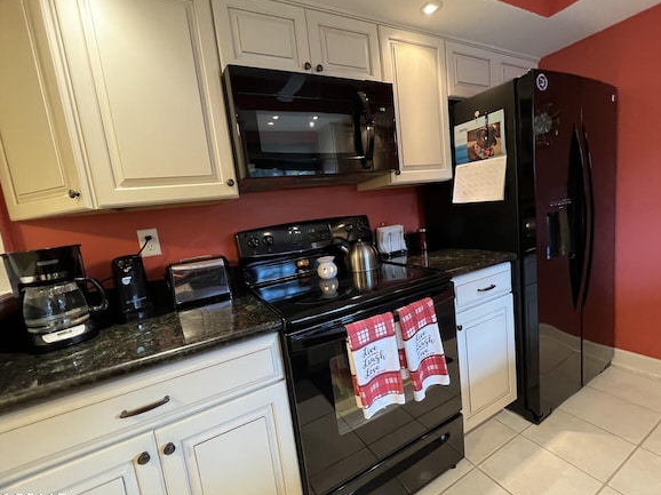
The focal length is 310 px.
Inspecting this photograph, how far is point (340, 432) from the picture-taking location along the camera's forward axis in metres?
1.13

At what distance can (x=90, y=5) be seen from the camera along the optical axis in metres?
1.01

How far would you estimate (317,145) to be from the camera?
1.34 meters

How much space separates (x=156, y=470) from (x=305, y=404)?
0.46 m

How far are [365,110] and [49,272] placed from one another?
1331 millimetres

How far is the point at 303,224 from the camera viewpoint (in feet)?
5.46

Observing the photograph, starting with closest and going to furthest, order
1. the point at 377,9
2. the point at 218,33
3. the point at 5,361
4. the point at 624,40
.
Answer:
the point at 5,361 < the point at 218,33 < the point at 377,9 < the point at 624,40

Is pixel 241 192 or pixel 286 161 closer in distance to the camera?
pixel 286 161

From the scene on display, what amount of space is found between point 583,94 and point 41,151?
242 centimetres

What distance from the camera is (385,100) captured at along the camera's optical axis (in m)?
1.50

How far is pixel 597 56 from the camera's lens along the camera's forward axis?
78.0 inches

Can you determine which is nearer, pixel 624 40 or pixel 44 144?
pixel 44 144

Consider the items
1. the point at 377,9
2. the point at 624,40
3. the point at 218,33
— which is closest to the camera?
the point at 218,33

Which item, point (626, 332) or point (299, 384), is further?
point (626, 332)

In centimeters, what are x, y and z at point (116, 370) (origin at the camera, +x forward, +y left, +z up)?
(81, 56, -32)

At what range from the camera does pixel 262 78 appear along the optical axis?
1212mm

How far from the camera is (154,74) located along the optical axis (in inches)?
43.7

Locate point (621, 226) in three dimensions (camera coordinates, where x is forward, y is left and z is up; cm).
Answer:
(201, -188, 13)

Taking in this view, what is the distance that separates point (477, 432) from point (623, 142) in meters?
1.96

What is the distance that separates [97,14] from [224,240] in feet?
3.05

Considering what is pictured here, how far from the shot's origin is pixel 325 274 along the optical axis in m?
1.48

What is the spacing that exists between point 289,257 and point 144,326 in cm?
72

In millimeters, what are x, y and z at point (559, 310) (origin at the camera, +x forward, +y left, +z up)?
(1683, -1242, -341)
